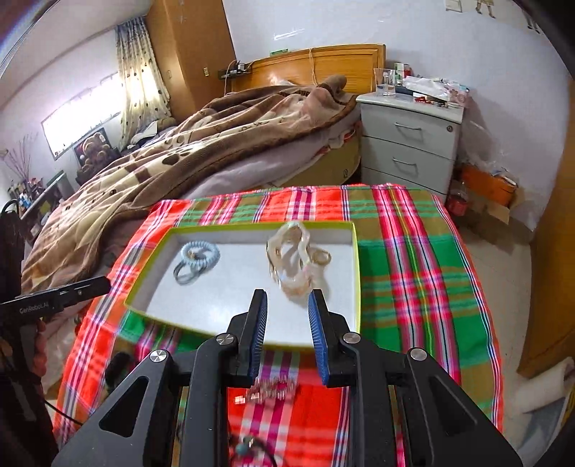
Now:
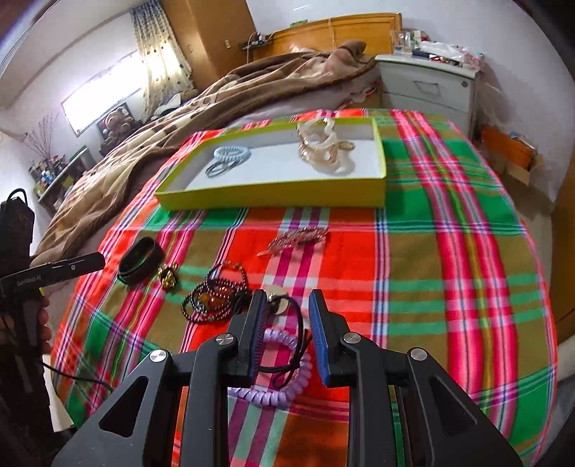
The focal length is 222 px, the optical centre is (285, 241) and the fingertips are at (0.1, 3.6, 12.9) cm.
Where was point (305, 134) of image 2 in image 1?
[277, 244]
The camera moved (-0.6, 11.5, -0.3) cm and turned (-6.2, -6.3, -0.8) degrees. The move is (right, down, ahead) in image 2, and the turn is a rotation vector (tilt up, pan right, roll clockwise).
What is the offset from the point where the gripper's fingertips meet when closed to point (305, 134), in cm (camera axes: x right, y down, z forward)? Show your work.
In image 1: (277, 244)
Lens distortion: too large to triangulate
Depth: about 23.1 cm
Right of the camera: about 2.2 cm
Down from the camera: about -12.1 cm
From the fingertips = (right, down, depth) - fingertips = (2.2, -12.1, 23.1) - (0.1, 3.6, 12.9) = (2.1, -15.7, 10.2) cm
Would closing now pinch that exact spot? no
